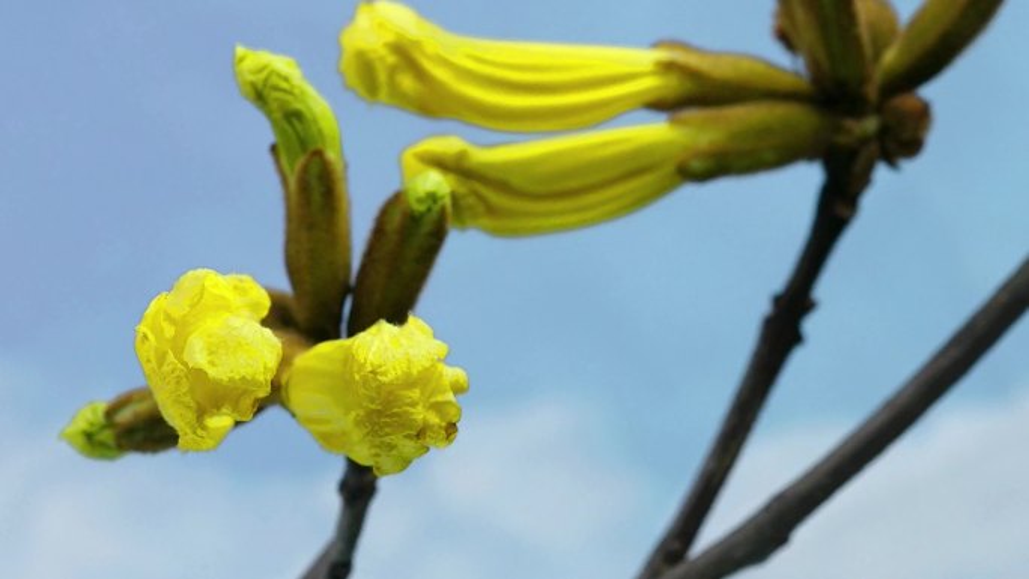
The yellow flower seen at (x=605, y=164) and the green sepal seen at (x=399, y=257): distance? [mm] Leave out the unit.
50
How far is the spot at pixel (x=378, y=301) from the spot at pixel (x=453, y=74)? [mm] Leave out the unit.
56
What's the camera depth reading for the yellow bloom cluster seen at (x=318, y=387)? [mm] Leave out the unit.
324
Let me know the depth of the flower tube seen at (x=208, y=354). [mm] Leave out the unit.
314
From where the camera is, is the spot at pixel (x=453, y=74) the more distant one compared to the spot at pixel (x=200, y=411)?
Yes.
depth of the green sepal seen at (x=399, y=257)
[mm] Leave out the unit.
345
